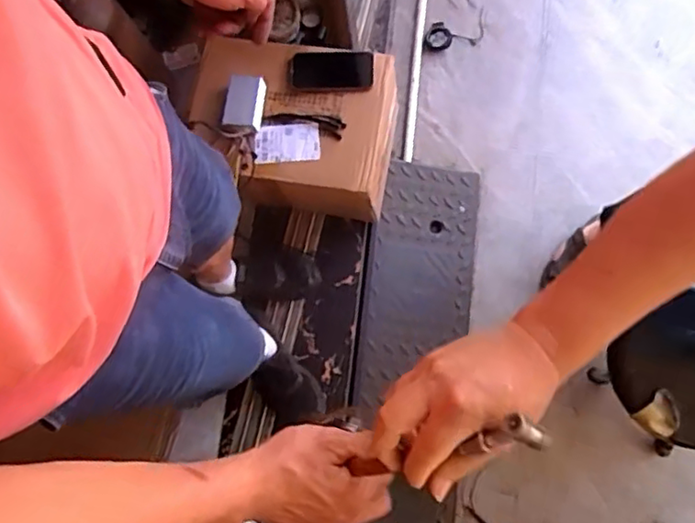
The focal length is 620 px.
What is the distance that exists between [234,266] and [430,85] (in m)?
0.66

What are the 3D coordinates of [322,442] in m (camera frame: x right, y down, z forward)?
(-0.020, 0.149, 0.537)

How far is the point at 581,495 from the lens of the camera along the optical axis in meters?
1.39

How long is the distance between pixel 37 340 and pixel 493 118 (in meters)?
1.28

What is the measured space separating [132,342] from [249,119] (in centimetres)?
66.8

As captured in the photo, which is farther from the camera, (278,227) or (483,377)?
(278,227)

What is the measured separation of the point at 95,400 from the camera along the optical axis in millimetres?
605

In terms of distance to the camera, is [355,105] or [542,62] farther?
[542,62]

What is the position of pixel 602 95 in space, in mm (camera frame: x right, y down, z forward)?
(652, -426, 1558)

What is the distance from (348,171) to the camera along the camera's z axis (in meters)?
1.17

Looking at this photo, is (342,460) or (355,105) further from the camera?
(355,105)

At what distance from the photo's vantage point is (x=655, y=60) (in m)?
1.54

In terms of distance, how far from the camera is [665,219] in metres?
0.45

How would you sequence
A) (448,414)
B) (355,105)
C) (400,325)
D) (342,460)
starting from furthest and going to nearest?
(400,325), (355,105), (342,460), (448,414)

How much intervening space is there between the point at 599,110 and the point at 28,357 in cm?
149.1

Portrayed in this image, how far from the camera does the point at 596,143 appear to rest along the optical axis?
1.53m

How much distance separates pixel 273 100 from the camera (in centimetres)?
120.4

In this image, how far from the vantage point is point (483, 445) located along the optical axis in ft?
1.47

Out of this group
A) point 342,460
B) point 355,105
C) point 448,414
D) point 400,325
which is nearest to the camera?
point 448,414

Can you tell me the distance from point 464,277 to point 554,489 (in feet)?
1.61

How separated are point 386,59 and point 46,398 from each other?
0.93 m

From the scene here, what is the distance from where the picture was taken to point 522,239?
4.830 feet

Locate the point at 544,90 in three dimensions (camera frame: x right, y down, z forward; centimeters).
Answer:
(51.3, -44.6, 158.5)
